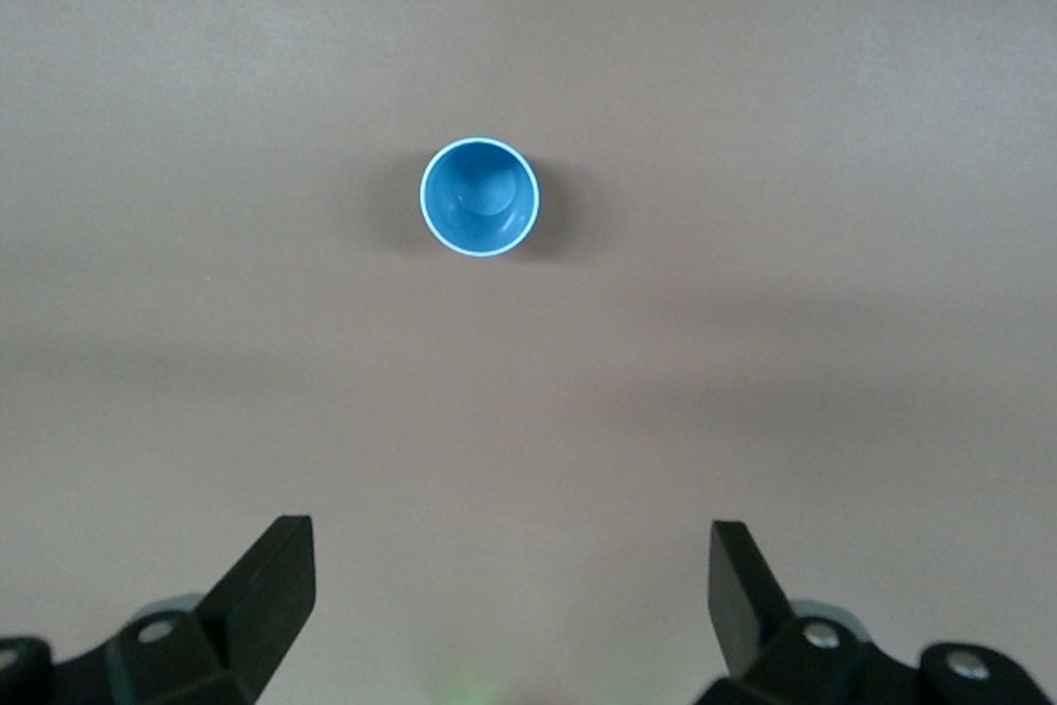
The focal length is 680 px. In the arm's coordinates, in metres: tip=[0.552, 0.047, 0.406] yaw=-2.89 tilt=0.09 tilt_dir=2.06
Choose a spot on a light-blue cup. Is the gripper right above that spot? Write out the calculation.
Light-blue cup: pixel (478, 191)
Spot straight below the gripper: (533, 261)
Offset right in the image ≈ -0.043 m
Offset up in the image ≈ 0.059 m
Image right, in the arm's axes = (cos(yaw), sin(yaw)) = (cos(-2.89), sin(-2.89)) = (-0.969, -0.249)
Image up, in the arm's axes = (-sin(yaw), cos(yaw)) = (0.249, -0.969)
Move = offset right * image right + offset up * image up = -0.043 * (-0.969, -0.249) + 0.059 * (0.249, -0.969) = (0.056, -0.046) m
Goal = tip + move = (0.552, 0.047) + (0.056, -0.046) = (0.608, 0.001) m
Length of the move = sqrt(0.056^2 + (-0.046)^2) = 0.072 m
Lined up (within 0.02 m)? 0.072 >= 0.02, so no
